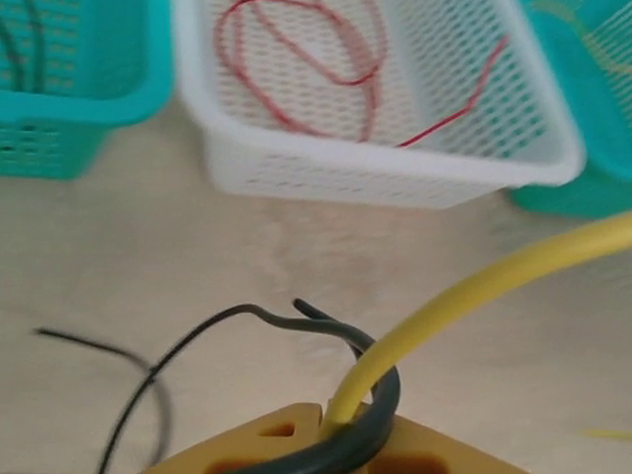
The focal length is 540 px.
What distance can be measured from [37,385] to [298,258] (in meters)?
0.167

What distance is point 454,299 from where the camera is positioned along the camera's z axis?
0.066 metres

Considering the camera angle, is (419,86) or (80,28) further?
(419,86)

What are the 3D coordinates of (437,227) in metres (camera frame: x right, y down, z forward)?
(0.094, -0.007, 0.416)

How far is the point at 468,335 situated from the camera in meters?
0.378

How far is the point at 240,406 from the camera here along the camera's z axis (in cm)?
29.5

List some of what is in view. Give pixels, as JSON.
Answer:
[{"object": "yellow cable", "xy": [542, 254]}]

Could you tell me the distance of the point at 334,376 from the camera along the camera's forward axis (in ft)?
1.063

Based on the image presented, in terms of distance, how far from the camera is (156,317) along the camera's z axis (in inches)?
11.84

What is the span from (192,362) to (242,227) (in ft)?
0.313

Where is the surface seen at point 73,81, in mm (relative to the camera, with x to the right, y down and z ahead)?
(-160, -103, 349)

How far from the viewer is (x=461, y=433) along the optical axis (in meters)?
0.338

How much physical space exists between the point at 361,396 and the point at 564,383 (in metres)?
0.370

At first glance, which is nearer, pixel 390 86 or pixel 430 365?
pixel 430 365

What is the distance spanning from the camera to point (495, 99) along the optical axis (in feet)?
1.334

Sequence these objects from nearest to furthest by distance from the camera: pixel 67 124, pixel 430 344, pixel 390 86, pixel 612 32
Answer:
pixel 67 124 < pixel 430 344 < pixel 390 86 < pixel 612 32

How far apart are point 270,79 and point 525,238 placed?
249 mm

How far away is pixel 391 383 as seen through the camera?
0.082 meters
